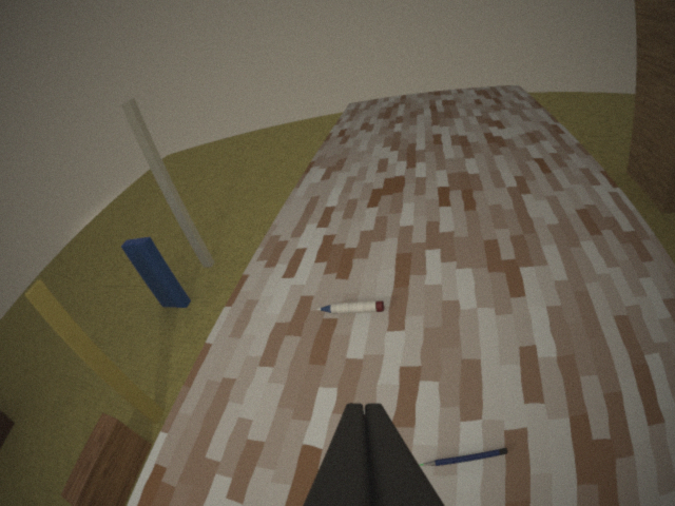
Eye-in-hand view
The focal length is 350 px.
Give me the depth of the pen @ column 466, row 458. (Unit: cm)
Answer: 30.4 cm
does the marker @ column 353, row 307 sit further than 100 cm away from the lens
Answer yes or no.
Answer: no
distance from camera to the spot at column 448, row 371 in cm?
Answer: 40.1 cm
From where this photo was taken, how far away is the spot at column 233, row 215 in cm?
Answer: 279.1 cm
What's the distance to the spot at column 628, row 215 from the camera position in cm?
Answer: 51.4 cm
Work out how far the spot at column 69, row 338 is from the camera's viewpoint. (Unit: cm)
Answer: 98.7 cm
